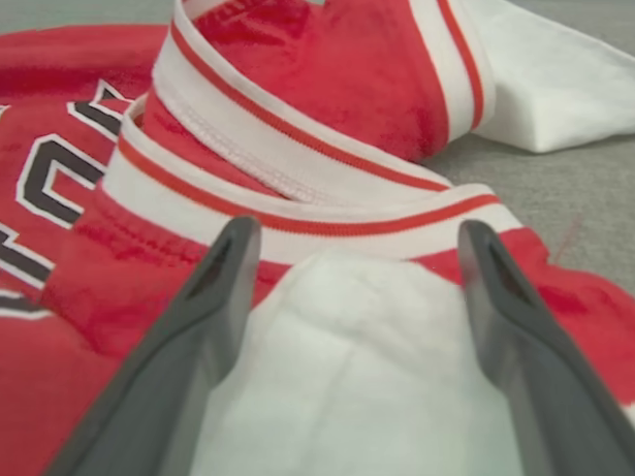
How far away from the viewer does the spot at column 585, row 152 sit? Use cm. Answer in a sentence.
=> The z-distance from the camera to the spot at column 585, row 152 is 17.3cm.
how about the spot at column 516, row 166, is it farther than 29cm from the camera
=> no
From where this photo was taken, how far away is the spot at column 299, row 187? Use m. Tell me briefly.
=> The spot at column 299, row 187 sits 0.140m from the camera.
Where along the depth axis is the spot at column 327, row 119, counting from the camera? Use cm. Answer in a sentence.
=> Measured from the camera, the spot at column 327, row 119 is 15.1cm away.
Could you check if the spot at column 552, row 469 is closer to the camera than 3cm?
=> no
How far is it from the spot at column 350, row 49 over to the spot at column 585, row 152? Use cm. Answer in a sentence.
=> The distance of the spot at column 350, row 49 from the spot at column 585, row 152 is about 9.2cm.
